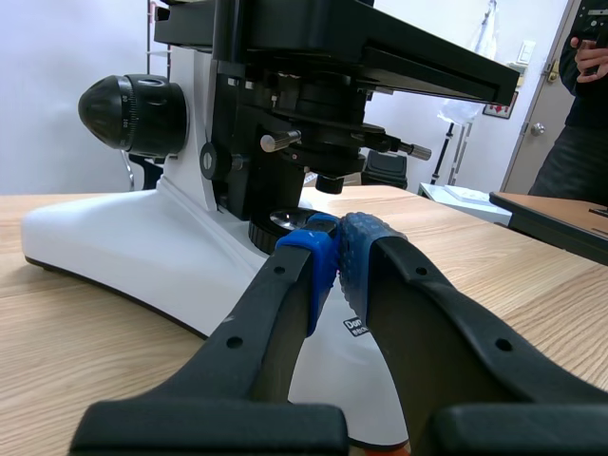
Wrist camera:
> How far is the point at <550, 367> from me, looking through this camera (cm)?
6.1 centimetres
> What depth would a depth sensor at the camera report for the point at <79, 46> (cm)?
111.5 centimetres
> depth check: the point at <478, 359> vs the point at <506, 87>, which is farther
The point at <506, 87>
